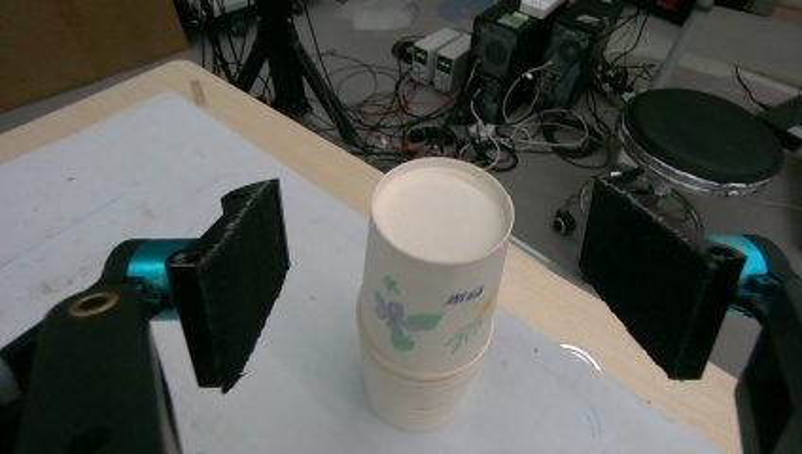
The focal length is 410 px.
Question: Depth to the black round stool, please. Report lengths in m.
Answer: About 0.819 m.

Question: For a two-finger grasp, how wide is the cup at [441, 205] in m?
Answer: About 0.057 m.

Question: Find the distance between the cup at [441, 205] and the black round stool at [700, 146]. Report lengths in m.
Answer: About 0.886 m.

